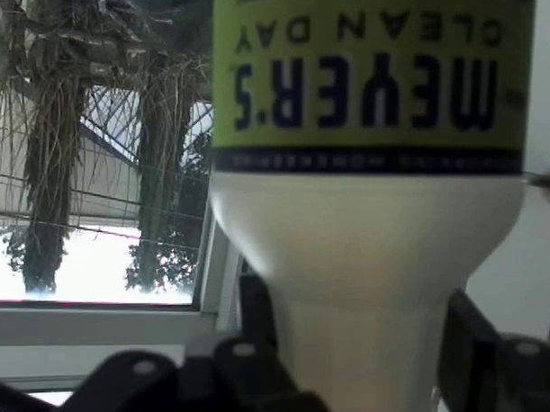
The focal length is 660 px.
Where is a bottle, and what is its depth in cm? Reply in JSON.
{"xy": [374, 9], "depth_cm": 11.2}
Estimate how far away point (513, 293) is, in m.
0.313
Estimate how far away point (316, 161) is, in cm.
11.9
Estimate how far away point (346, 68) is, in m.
0.114
